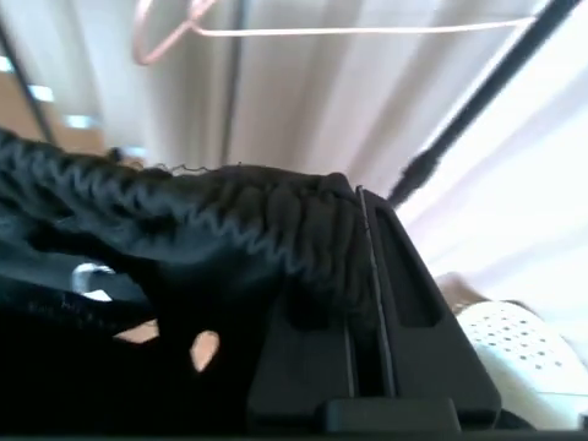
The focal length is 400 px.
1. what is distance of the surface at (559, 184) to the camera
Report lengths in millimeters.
652
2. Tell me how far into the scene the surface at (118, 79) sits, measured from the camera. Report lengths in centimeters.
107.8
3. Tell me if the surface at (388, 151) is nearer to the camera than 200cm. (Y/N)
Y.
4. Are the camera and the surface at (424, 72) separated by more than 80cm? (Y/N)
N.
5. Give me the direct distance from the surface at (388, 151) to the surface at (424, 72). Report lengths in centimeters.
18.8
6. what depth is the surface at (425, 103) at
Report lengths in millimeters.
691
